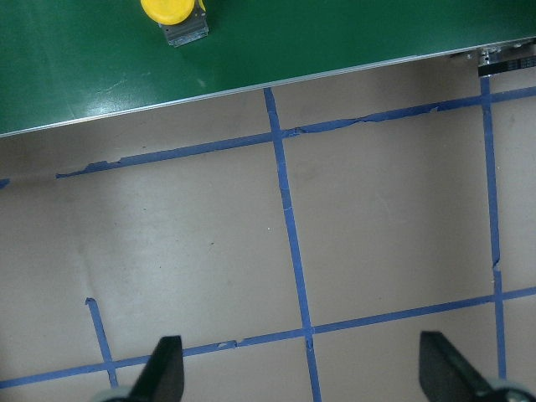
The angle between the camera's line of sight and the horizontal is 80°.
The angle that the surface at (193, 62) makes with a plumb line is 87°.
